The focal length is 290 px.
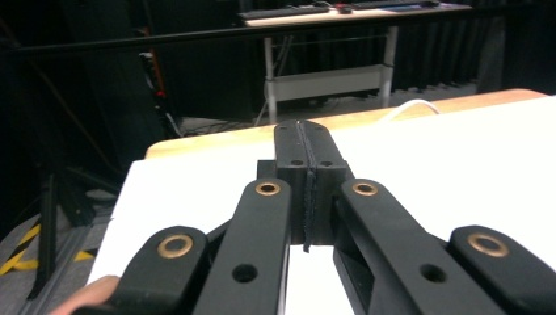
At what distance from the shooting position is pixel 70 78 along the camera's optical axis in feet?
3.833

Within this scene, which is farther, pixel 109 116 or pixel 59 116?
pixel 109 116

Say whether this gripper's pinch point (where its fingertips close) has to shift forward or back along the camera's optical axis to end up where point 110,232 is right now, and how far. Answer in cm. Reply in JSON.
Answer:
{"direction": "forward", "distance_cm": 19.0}

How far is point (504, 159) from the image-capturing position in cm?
37.3

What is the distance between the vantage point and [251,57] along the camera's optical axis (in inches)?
75.67

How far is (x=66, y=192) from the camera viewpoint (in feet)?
4.102

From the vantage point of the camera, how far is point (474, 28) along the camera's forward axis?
2315 mm

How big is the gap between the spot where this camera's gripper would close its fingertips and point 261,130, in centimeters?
44.2

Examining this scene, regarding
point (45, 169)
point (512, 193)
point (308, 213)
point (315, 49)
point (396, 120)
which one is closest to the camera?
point (308, 213)

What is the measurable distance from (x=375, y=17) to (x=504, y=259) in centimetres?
133.3

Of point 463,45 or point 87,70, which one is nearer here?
point 87,70

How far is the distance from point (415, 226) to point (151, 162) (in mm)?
425

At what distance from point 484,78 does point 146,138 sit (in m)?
1.867

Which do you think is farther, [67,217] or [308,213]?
[67,217]

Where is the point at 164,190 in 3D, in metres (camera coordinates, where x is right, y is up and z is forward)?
(-0.144, -0.042, 0.361)

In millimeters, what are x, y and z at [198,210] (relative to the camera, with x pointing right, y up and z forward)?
(-91, -60, 324)

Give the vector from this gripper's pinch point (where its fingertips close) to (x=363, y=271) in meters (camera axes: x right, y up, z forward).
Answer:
(0.012, -0.027, -0.038)

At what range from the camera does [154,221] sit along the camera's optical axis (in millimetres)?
314

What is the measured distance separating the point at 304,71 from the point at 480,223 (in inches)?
80.86

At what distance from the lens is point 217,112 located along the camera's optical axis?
2.106m

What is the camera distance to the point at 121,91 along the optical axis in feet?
4.406

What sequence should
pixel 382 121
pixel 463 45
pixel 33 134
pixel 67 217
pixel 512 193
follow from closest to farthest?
pixel 512 193 < pixel 382 121 < pixel 33 134 < pixel 67 217 < pixel 463 45

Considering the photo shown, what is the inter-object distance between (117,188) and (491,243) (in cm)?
155.1

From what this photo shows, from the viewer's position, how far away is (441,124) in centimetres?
47.2

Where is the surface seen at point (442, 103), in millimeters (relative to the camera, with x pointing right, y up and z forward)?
(349, 116, 601)

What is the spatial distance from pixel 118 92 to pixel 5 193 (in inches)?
24.12

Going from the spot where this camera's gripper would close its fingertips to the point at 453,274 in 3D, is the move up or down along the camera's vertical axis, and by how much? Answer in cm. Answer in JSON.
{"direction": "down", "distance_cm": 1.9}
